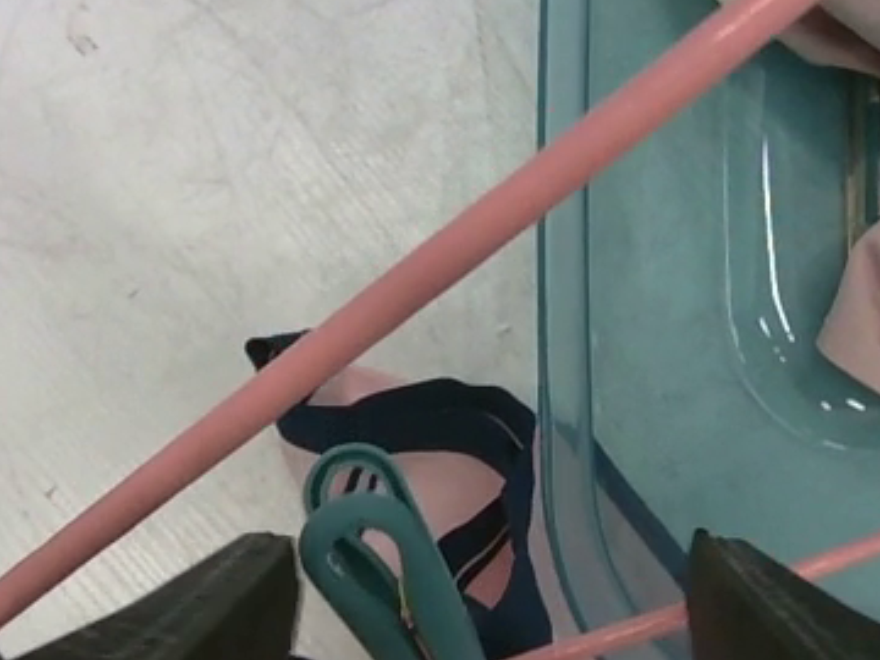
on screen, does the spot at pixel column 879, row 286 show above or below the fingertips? above
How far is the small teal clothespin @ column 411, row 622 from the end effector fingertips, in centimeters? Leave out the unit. 1.5
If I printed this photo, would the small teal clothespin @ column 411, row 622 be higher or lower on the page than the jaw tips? lower
